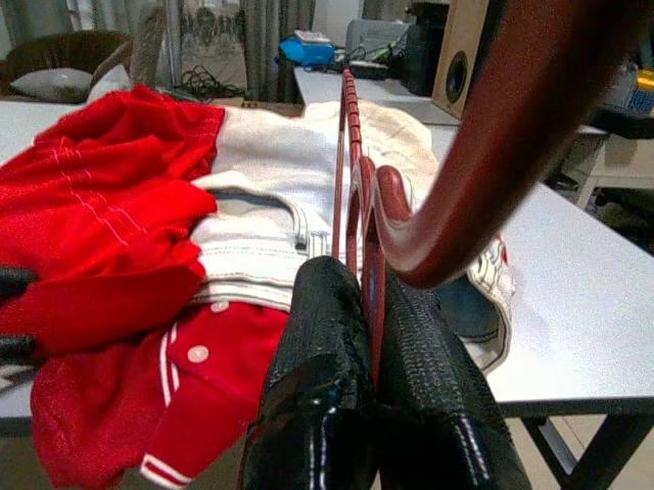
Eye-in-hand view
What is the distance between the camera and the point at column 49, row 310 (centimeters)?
Approximately 21.3 centimeters.
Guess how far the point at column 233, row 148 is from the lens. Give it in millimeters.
It's about 385 millimeters away.
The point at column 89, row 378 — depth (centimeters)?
About 21.0 centimeters.
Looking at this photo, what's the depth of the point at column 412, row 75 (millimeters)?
1104 millimeters, roughly.
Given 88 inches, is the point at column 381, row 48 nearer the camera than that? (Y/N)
Y
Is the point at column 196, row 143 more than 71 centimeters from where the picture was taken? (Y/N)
N
